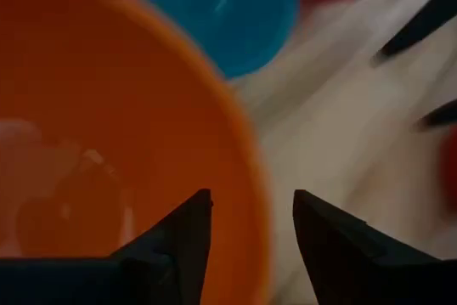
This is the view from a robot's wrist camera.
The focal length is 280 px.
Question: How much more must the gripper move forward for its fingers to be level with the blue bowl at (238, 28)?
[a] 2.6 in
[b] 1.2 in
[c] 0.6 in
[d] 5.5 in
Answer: d

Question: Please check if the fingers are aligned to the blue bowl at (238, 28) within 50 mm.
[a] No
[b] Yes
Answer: a

